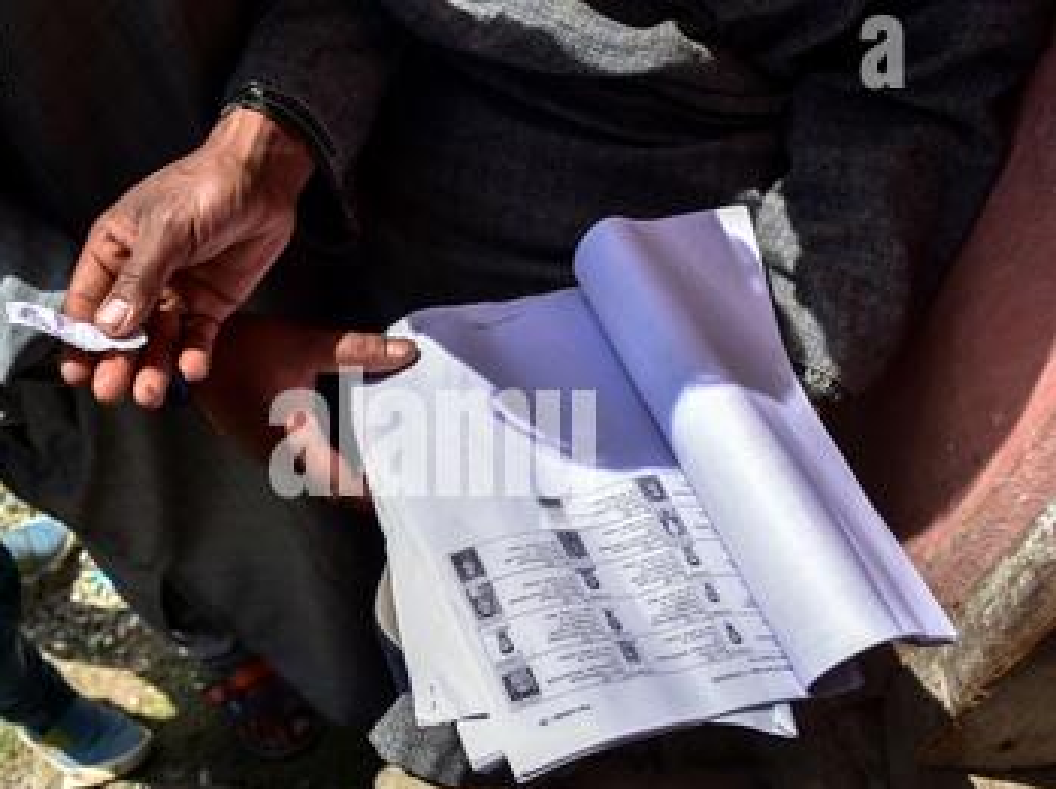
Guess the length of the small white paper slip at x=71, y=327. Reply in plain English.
Along its longest axis, the small white paper slip at x=71, y=327 measures 0.08 m.

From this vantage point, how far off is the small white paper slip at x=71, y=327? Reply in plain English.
From the lens, the small white paper slip at x=71, y=327 is about 1.23 m away.

